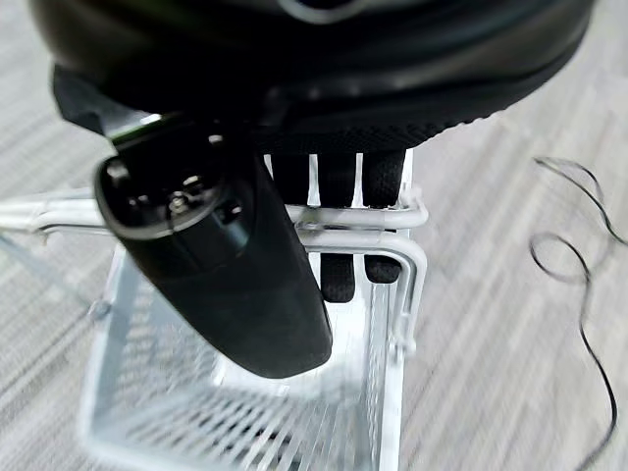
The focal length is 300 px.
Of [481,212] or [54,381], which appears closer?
[54,381]

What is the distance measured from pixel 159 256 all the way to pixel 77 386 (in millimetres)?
726

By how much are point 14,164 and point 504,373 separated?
4.358 ft

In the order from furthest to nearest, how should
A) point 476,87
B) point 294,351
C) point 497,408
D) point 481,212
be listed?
point 481,212 > point 497,408 > point 294,351 > point 476,87

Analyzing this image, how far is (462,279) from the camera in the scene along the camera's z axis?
674 millimetres

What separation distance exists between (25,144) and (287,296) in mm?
1173

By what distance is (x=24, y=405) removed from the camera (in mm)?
554

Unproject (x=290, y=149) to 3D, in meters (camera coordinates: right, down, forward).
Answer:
(-0.006, -0.025, 0.076)

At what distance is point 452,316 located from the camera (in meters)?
0.636

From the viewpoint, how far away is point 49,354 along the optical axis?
0.594 m

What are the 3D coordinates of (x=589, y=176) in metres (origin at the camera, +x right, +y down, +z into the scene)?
(0.770, -0.193, 0.823)

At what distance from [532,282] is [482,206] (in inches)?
8.40

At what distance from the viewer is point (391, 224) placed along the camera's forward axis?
105mm

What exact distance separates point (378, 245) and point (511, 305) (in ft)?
2.290

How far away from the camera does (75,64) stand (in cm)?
4.8

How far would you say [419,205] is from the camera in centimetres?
10.9

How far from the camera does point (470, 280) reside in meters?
0.674

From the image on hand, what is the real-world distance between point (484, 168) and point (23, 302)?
3.829ft

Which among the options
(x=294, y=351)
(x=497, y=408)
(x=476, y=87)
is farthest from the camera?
(x=497, y=408)

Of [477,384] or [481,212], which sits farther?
[481,212]

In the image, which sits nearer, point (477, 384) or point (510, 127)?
point (477, 384)

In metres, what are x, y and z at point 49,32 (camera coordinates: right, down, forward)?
(-0.040, -0.032, 0.044)

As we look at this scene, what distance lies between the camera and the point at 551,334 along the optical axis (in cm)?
62.6
